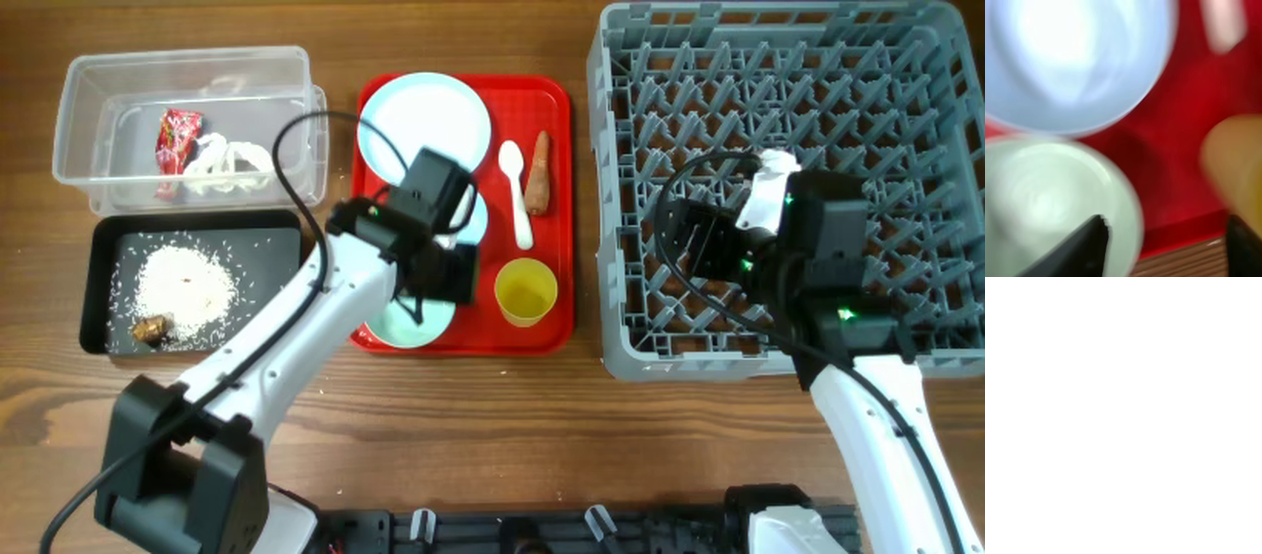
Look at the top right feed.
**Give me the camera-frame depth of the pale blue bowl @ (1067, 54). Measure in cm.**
Approximately 17.1 cm.

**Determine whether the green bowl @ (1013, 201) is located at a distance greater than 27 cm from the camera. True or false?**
false

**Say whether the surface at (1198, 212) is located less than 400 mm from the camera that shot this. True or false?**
true

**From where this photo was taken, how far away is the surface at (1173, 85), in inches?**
The camera is 7.0 in from the surface at (1173, 85).

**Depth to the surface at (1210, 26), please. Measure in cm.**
The surface at (1210, 26) sits about 16.9 cm away.

